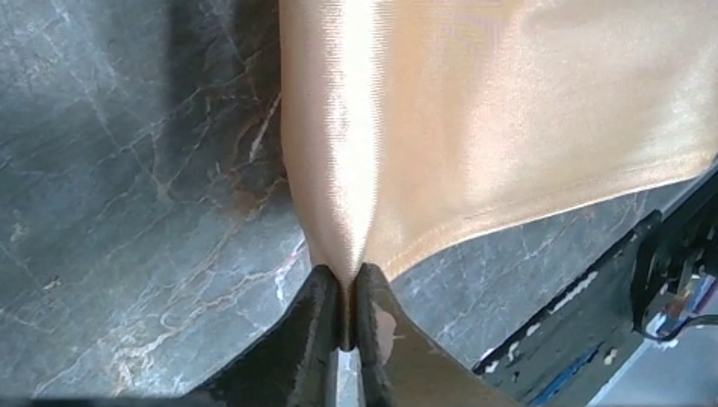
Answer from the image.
Operator: So how far is the point at (x=52, y=146) from the cloth at (x=520, y=29), in centimeters? A rough figure will do. Leave out the unit.
Robot: 14
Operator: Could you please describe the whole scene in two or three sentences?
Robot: A gripper with two dark jaws is pinching the edge of a shiny, peach-gold piece of fabric. The fabric is spread over a grey, marble-patterned surface with pale and rusty veins. At the lower right, there is a dark, worn-looking object with chipped patches and a black cable-like loop.
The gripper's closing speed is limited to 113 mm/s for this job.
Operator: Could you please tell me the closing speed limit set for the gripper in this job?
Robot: The gripper's closing speed is limited to 113 mm/s.
Operator: Is the cloth at (x=520, y=29) more in the foreground than the point at (x=43, y=256)?
Robot: No.
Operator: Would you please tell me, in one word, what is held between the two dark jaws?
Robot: Fabric
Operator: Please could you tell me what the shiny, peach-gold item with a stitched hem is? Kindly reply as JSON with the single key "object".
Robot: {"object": "cloth"}
